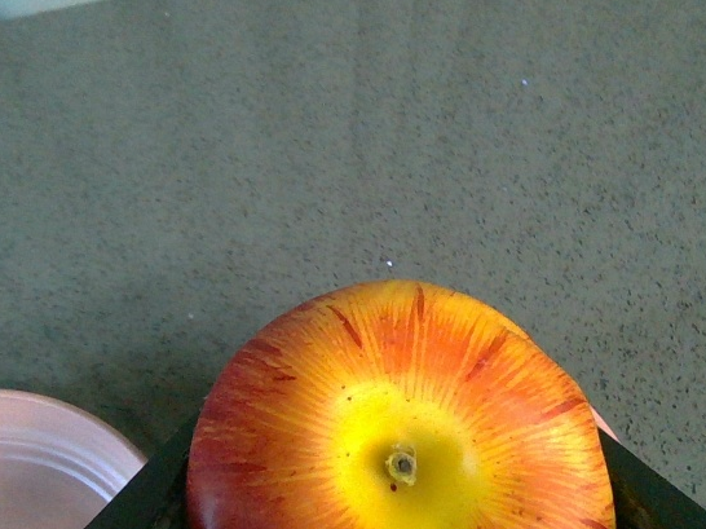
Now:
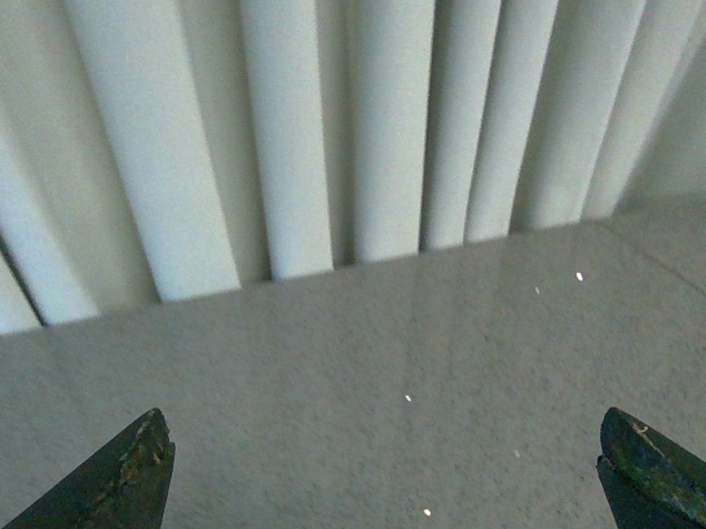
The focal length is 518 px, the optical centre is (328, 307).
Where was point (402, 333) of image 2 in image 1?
[347, 46]
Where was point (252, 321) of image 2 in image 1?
[134, 40]
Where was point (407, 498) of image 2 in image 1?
[362, 248]
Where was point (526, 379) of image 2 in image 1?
[514, 98]
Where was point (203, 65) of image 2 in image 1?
out of view
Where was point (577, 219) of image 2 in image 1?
out of view
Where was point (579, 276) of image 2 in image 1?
out of view
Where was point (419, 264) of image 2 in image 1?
out of view
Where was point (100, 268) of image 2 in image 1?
out of view
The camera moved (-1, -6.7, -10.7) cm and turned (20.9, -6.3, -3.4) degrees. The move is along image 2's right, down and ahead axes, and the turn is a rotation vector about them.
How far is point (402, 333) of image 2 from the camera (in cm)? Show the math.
Match in image 1: (347, 46)
Lens distortion: small
Without the rotation = (347, 46) rotated by (-20.9, 6.3, 3.4) degrees = (409, 256)
Shift in y = 256 - 333 = -77 px
Pixels from centre = 256 - 307 = -51 px
Depth = (focal length * move down - pixels from centre * move ahead) / shift = (518 * (-6.7) - (-51) * (-10.7)) / (-77) = (-3470.6 - 545.7) / (-77) = -4016.3 / (-77) = 52.2 cm
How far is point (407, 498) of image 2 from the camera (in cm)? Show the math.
Match in image 1: (362, 248)
Lens distortion: small
Without the rotation = (362, 248) rotated by (-20.9, 6.3, 3.4) degrees = (420, 445)
Shift in y = 445 - 498 = -53 px
Pixels from centre = 445 - 307 = 138 px
Depth = (focal length * move down - pixels from centre * move ahead) / shift = (518 * (-6.7) - 138 * (-10.7)) / (-53) = (-3470.6 - (-1476.6)) / (-53) = -1994 / (-53) = 37.6 cm
